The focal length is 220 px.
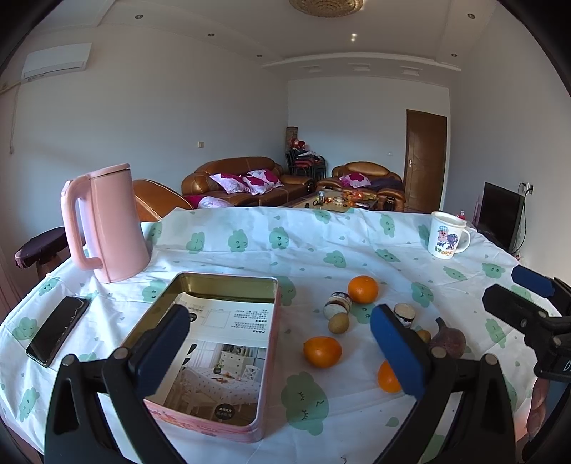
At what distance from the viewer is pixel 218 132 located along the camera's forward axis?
288.6cm

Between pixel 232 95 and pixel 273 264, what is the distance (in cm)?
353.7

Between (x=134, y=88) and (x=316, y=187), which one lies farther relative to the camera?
(x=316, y=187)

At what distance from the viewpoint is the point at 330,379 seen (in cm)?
19.0

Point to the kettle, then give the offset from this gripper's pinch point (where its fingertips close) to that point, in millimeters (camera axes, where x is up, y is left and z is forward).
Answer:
(111, 221), offset (76, 304, 178)

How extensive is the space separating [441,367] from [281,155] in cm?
481.9

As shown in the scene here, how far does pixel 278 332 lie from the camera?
25.5 cm

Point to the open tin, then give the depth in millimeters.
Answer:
[274,321], 217 millimeters

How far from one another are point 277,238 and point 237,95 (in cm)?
356.2

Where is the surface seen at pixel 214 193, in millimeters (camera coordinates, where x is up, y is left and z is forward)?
(576, 741, 2384)

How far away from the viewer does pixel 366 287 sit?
0.293 metres

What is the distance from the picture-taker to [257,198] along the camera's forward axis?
255.8 centimetres

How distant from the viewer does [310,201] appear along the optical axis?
219.9 centimetres

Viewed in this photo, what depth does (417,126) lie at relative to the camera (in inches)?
126.57

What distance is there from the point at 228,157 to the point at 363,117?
9.274 feet

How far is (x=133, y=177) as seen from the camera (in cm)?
196.4

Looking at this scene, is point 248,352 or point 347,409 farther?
point 248,352

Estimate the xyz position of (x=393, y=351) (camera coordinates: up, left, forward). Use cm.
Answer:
(-4.6, -4.9, 7.7)

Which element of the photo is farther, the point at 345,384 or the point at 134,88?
the point at 134,88
